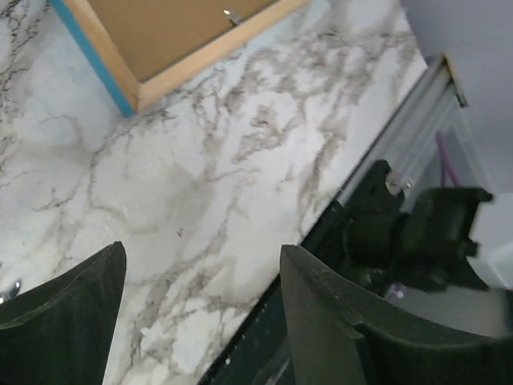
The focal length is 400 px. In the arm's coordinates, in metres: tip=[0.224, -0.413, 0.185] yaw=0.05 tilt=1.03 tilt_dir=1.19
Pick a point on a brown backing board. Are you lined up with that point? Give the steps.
Brown backing board: at (160, 6)
Where the gripper would land, going straight down: (82, 235)
Offset right in the image ~ 0.052 m
Offset up in the image ~ 0.174 m
Image right, in the arm's axes = (cos(yaw), sin(yaw)) = (cos(0.05), sin(0.05)) = (0.999, 0.050)
Image up, in the arm's axes = (-sin(yaw), cos(yaw)) = (-0.050, 0.999)
Move = offset right * image right + offset up * image up = 0.052 * (0.999, 0.050) + 0.174 * (-0.050, 0.999) = (0.043, 0.176) m
Target = tip + move = (0.224, -0.413) + (0.043, 0.176) = (0.267, -0.237) m
Distance to move = sqrt(0.043**2 + 0.176**2) = 0.181 m
Lined up (within 0.02 m)? 0.181 >= 0.02, so no
